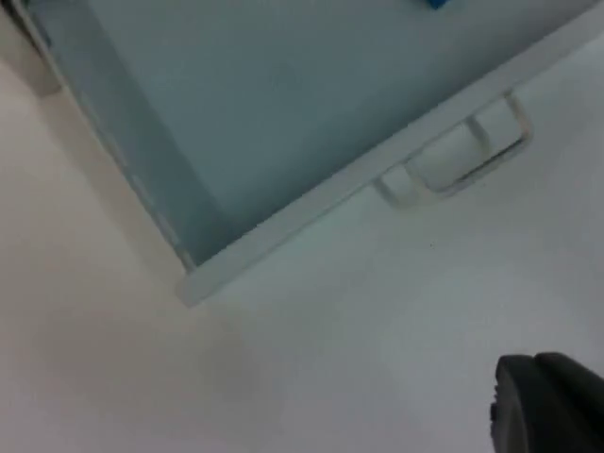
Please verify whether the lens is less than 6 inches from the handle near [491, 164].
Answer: no
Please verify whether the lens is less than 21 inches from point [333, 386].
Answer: yes
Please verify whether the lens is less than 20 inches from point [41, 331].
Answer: yes
